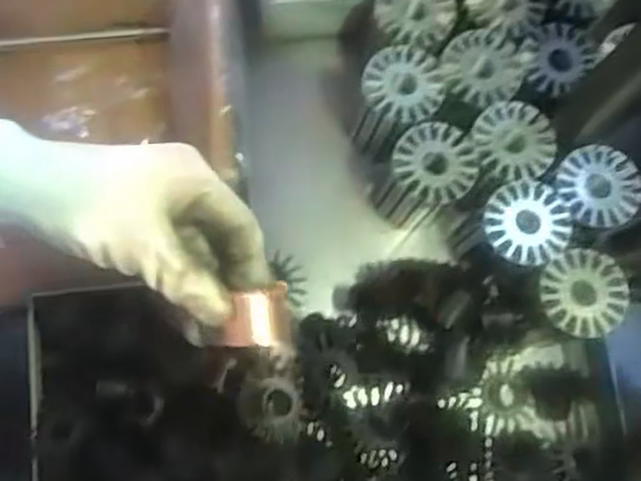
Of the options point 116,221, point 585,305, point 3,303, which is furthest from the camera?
point 3,303

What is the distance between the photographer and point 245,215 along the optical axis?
0.413 metres

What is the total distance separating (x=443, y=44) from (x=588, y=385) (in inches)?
9.78

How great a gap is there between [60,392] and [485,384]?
292mm

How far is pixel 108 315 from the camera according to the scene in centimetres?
56.7

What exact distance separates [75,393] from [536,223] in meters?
0.327

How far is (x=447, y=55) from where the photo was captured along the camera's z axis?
0.537 meters

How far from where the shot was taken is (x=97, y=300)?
0.576 metres

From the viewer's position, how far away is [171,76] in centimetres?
69.3

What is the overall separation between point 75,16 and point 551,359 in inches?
18.02

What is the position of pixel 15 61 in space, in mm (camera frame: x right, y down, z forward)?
(-269, -157, 695)

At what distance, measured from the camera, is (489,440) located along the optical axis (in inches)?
21.89

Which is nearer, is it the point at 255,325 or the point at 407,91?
the point at 255,325

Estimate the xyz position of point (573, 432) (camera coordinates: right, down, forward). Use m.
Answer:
(0.162, 0.123, 0.547)

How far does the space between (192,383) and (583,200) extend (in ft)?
0.920

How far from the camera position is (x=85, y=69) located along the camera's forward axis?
0.696 m

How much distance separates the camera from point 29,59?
0.695 m

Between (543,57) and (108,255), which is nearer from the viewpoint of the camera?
(108,255)

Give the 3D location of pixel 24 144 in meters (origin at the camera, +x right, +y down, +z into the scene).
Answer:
(-0.148, -0.048, 0.398)

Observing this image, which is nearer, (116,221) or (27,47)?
(116,221)

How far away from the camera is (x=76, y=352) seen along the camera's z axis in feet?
1.856

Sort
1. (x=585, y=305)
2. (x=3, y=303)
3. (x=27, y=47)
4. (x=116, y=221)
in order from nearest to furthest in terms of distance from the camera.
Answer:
(x=116, y=221)
(x=585, y=305)
(x=3, y=303)
(x=27, y=47)

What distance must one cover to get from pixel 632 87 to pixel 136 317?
34.5 cm
